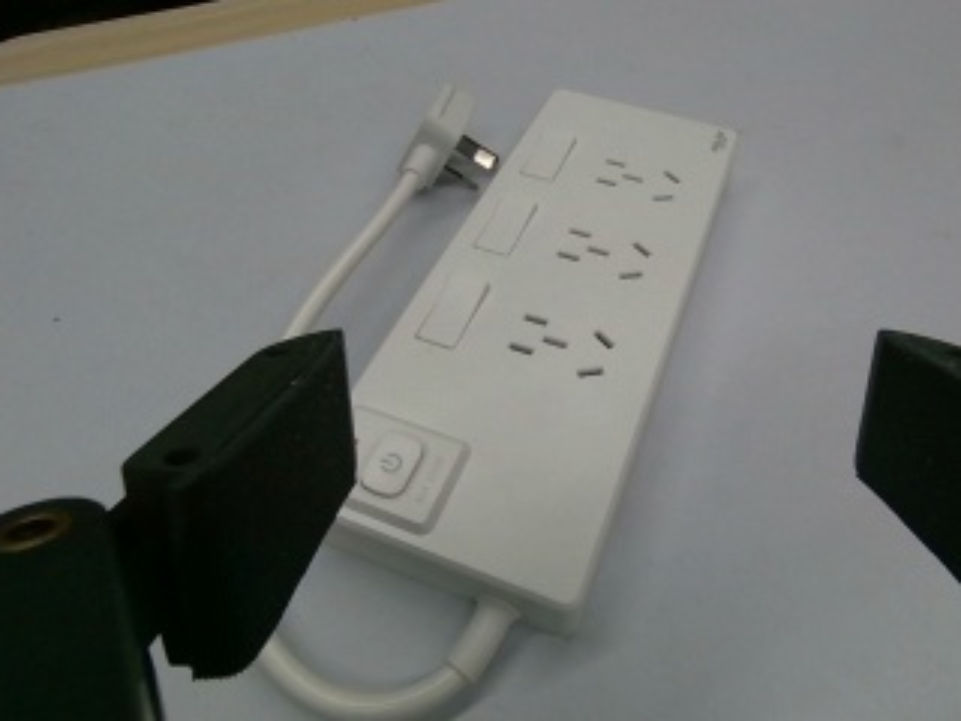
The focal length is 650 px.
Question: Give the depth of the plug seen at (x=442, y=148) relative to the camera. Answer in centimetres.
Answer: 26.2

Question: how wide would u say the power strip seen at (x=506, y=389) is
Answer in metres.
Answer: 0.084

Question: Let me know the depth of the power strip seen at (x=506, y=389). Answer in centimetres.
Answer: 19.7

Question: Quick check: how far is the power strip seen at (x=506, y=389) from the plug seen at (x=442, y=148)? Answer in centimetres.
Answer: 11.8

